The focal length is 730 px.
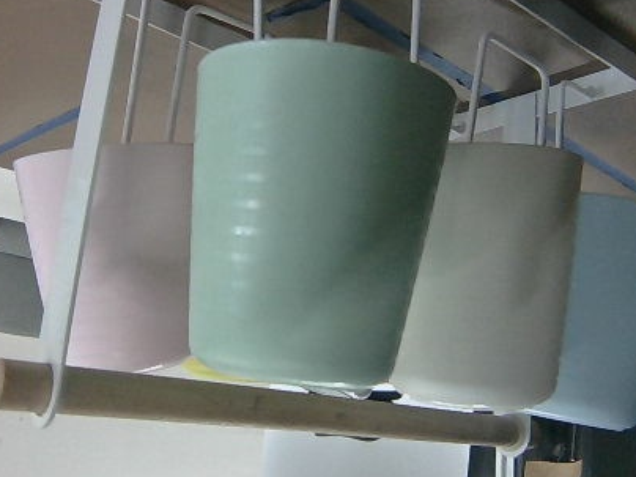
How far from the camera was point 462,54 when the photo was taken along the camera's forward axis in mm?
350

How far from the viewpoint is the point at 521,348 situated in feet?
0.775

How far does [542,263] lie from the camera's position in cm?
23.7

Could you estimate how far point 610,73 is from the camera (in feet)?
1.115

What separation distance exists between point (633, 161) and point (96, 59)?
35.7 centimetres

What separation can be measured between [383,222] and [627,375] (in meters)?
0.143

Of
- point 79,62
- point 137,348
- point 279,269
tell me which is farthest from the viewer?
point 79,62

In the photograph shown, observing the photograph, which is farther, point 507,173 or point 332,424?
point 332,424

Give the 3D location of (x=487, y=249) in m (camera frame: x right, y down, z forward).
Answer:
(0.053, 0.003, 0.232)

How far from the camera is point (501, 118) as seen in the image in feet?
1.300

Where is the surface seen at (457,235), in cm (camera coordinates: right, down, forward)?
(4.4, -0.1, 23.3)

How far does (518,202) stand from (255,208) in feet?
0.309

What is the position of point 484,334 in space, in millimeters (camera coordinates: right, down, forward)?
(52, 30, 234)

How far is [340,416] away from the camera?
0.899 feet

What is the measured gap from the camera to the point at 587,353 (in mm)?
273

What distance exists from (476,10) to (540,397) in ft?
0.536

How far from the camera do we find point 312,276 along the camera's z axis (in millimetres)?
180

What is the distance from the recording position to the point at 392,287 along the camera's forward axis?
19.1 cm

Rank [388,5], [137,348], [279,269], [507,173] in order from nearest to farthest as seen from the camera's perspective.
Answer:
[279,269]
[507,173]
[137,348]
[388,5]

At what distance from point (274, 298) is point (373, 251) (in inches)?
1.09

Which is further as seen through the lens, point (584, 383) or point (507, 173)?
point (584, 383)

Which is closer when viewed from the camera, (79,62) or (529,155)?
(529,155)

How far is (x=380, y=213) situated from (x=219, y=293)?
4.5cm
